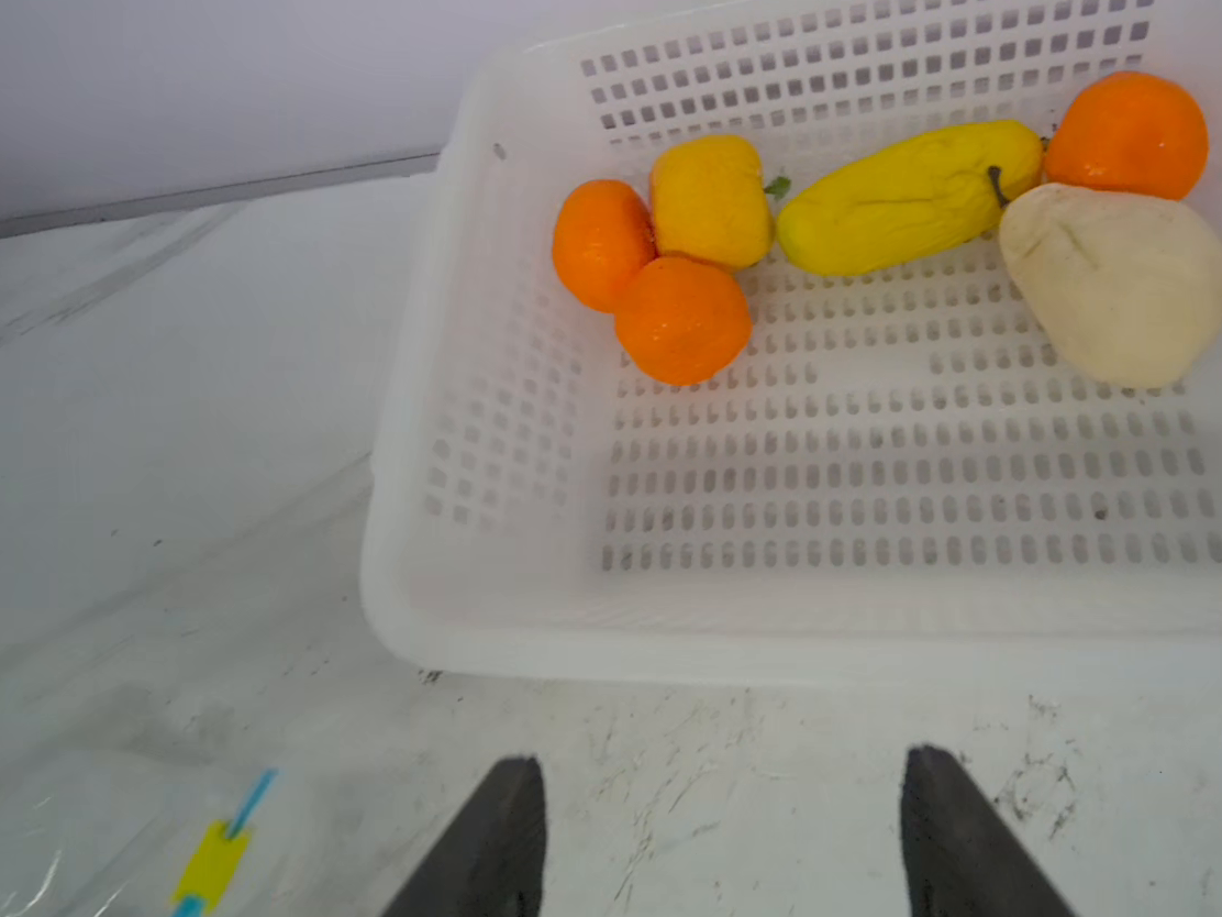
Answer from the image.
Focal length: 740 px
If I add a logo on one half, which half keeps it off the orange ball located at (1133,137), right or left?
Left
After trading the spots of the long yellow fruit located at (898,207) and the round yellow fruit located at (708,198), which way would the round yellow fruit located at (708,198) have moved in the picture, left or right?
Right
